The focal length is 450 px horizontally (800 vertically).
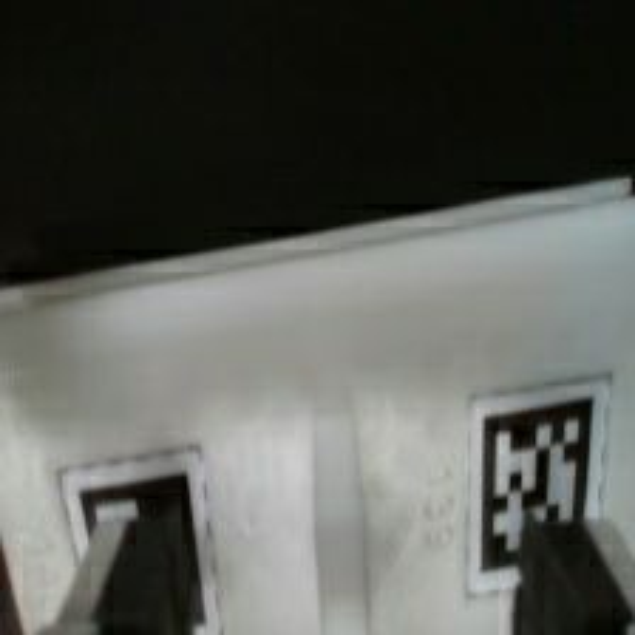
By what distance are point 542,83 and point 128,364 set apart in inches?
3.07

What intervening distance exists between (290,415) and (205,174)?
0.03 metres

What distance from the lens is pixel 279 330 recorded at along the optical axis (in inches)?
2.98

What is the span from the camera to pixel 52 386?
7.7 centimetres

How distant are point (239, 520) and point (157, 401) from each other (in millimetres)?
19

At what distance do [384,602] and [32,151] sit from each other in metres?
0.08

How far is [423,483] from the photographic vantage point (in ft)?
0.27

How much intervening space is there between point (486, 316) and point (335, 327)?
0.083ft

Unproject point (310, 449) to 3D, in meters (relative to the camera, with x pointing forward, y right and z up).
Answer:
(0.080, -0.002, -0.014)

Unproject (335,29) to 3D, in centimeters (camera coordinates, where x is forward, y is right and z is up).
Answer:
(7.8, 0.2, 2.8)

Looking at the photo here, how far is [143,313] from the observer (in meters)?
0.07

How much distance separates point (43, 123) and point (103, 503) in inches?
1.55

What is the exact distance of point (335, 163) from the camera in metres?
0.08

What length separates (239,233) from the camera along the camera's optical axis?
8.5 centimetres

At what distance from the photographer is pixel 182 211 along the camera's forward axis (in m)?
0.08

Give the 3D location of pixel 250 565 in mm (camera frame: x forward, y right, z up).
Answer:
(85, -13, -27)

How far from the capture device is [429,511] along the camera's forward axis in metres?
0.08

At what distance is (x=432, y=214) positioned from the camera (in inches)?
3.10
